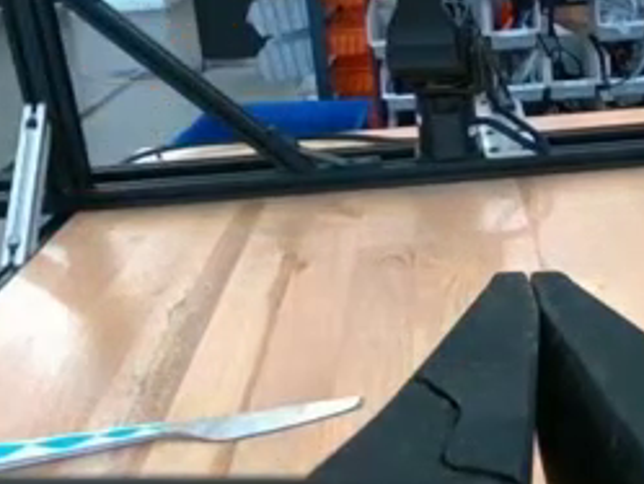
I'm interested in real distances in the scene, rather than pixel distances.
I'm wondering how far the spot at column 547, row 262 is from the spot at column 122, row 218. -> around 15.9 inches
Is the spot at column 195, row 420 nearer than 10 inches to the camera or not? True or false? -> false
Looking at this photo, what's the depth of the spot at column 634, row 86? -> around 93.2 inches
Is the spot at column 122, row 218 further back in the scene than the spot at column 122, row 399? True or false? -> true
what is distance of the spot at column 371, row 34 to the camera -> around 106.2 inches
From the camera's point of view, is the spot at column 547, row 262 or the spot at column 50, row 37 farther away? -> the spot at column 50, row 37
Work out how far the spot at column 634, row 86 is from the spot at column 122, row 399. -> around 86.0 inches
